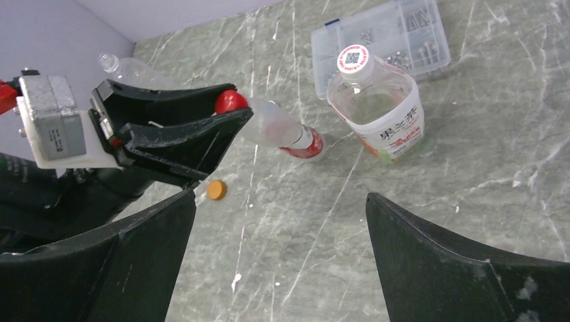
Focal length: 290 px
To bring the camera into contact with one of the orange cap at <216, 190> or the white-labelled bottle at <373, 93>, which needs more travel? the orange cap
A tray lid slides in from the camera's right side. Which is hidden first: the red cap at <230, 102> or the white-labelled bottle at <373, 93>? the white-labelled bottle
If you set aside whichever of the orange cap at <216, 190> and the white-labelled bottle at <373, 93> is farther from the camera, is the white-labelled bottle at <373, 93> what remains? yes
Measuring each object's horizontal distance from the right edge of the image, which is farther, the white-labelled bottle at <373, 93> or the orange cap at <216, 190>? the orange cap
